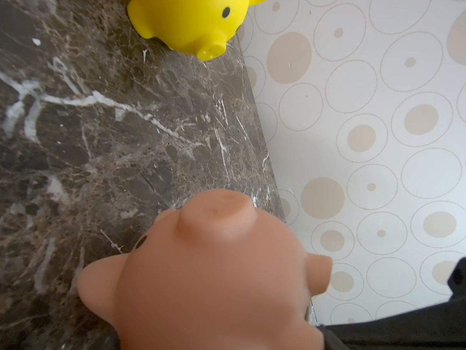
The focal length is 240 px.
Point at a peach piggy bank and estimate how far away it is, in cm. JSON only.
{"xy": [202, 300], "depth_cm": 8.4}
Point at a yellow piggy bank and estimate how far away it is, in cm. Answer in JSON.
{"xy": [195, 23], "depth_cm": 19.3}
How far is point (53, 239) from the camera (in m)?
0.116
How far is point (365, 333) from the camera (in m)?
0.101
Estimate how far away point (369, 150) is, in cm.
56.3
